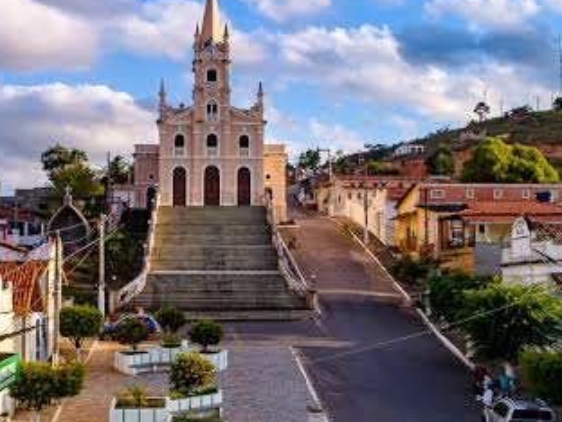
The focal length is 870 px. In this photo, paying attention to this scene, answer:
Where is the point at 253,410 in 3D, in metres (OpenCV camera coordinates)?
(-0.86, 6.09, 26.66)

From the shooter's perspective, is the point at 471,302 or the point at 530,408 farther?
the point at 471,302

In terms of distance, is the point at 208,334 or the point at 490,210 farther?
the point at 490,210

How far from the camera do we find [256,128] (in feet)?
252

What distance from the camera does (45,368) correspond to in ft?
79.0

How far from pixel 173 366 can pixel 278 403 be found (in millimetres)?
3649

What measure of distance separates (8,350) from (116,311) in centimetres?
1857

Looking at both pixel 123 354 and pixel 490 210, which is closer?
pixel 123 354

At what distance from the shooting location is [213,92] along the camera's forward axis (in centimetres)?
7696

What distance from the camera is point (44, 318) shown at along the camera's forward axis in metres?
32.8

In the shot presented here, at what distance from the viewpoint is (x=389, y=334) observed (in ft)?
132

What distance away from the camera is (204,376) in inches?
1037

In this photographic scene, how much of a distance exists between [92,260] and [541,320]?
107 ft

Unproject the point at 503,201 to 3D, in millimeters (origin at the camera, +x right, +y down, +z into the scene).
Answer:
(17622, -783, 69895)

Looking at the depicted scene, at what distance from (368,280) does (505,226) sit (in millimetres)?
9030

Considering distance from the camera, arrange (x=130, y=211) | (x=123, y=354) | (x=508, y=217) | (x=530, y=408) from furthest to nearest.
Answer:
(x=130, y=211) → (x=508, y=217) → (x=123, y=354) → (x=530, y=408)

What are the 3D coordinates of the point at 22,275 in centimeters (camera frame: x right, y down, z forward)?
(-976, 242, 3258)

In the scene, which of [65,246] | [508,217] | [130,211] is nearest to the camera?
[508,217]

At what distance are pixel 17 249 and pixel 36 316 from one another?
13084 mm

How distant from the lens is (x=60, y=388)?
23.8 meters

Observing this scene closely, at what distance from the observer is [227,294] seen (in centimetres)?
4904

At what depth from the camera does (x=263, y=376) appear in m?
31.8

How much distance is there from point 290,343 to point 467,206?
80.4 ft
